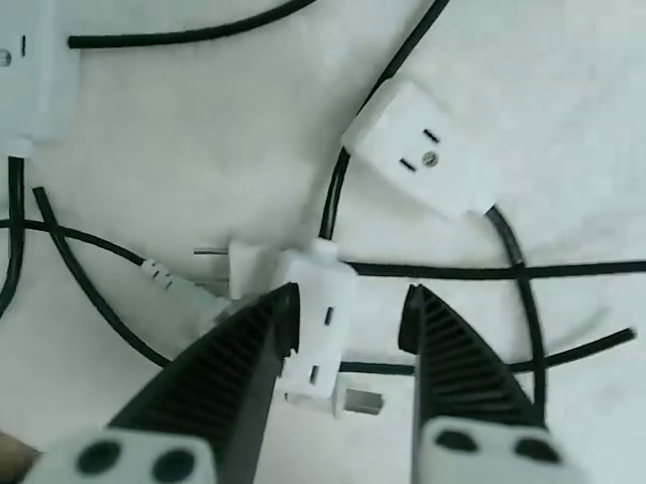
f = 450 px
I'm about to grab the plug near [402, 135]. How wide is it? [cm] 3 centimeters
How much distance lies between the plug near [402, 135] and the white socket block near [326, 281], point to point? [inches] 2 inches
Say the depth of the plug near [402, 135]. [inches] 6 inches
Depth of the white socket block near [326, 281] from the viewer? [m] 0.16 meters
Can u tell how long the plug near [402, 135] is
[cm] 5 centimeters
